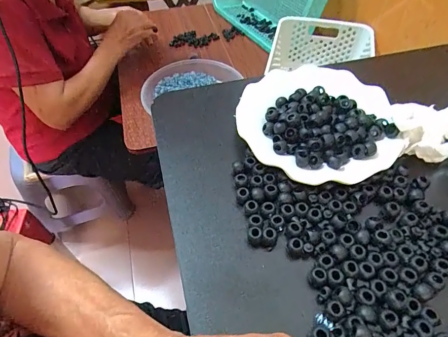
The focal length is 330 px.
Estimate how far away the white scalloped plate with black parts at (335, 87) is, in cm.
37.4
